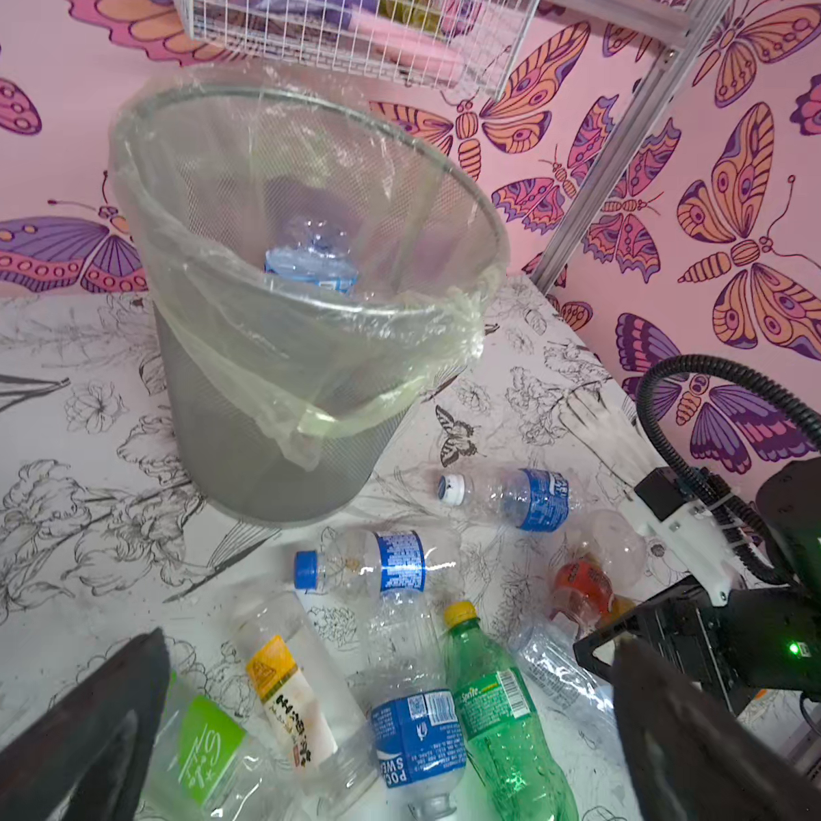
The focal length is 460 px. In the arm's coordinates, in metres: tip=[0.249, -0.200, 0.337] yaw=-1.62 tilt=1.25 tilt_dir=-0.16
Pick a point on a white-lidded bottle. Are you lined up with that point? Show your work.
White-lidded bottle: at (315, 716)
Where the gripper would land if it went straight down: (252, 812)
Error right in the image ≈ 0.029 m
Error up in the image ≈ 0.045 m
Image right, in the arm's axes = (cos(yaw), sin(yaw)) = (cos(-1.62), sin(-1.62)) = (-0.049, -0.999)
Image up, in the arm's axes = (-sin(yaw), cos(yaw)) = (0.999, -0.049)
Move = error right × image right + error up × image up = 0.029 × (-0.049, -0.999) + 0.045 × (0.999, -0.049) = (0.044, -0.031) m
New position = tip + move = (0.249, -0.200) + (0.044, -0.031) = (0.293, -0.231) m
Distance to move = √(0.044² + (-0.031)²) = 0.054 m
Lined up (within 0.02 m)? 0.054 ≥ 0.02, so no
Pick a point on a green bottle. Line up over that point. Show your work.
Green bottle: at (520, 774)
Where the gripper would land if it went straight down: (252, 812)
Error right in the image ≈ 0.182 m
Error up in the image ≈ 0.019 m
Image right, in the arm's axes = (cos(yaw), sin(yaw)) = (cos(-1.62), sin(-1.62)) = (-0.049, -0.999)
Image up, in the arm's axes = (-sin(yaw), cos(yaw)) = (0.999, -0.049)
Move = error right × image right + error up × image up = 0.182 × (-0.049, -0.999) + 0.019 × (0.999, -0.049) = (0.010, -0.183) m
New position = tip + move = (0.249, -0.200) + (0.010, -0.183) = (0.259, -0.383) m
Distance to move = √(0.010² + (-0.183)²) = 0.183 m
Lined up before moving (within 0.02 m)? 0.183 ≥ 0.02, so no
